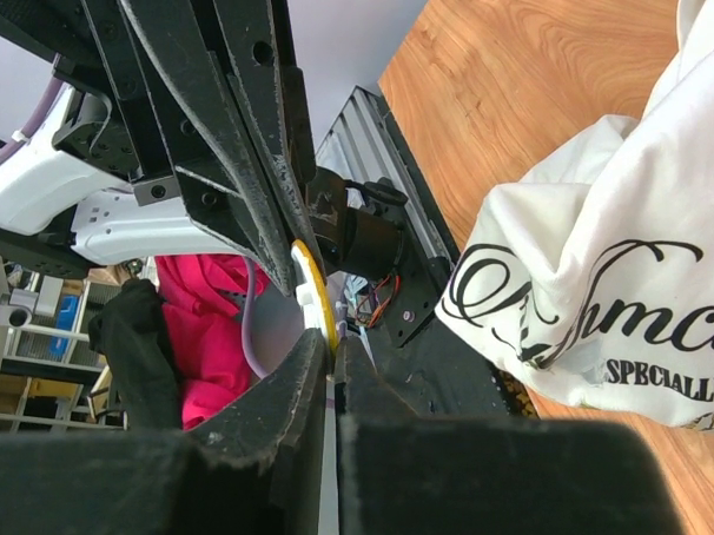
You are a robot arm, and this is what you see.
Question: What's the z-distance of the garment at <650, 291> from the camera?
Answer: about 7.0 inches

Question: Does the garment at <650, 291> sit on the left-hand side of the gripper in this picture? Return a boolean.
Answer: false

